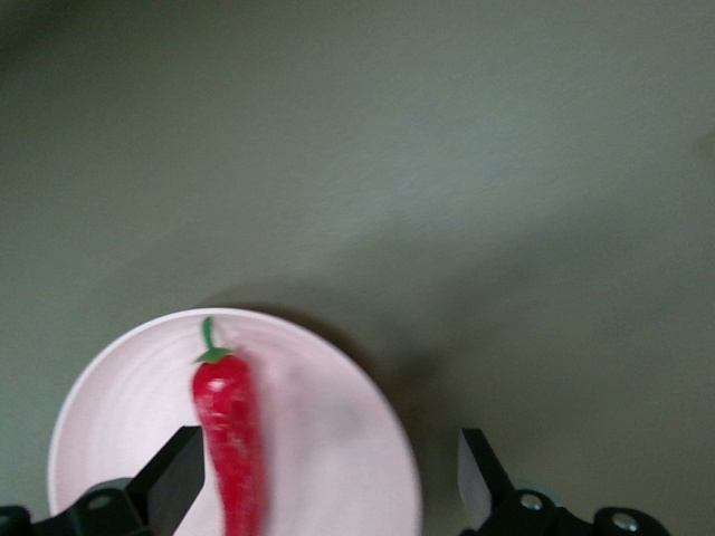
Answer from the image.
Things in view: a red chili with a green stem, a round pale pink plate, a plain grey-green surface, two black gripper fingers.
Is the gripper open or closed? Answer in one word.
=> Open
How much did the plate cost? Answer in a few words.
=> Can't tell from the photo.
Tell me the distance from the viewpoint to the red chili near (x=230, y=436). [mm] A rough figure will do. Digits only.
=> 218
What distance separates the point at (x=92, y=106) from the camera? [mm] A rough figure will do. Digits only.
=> 241
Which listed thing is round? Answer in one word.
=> Plate
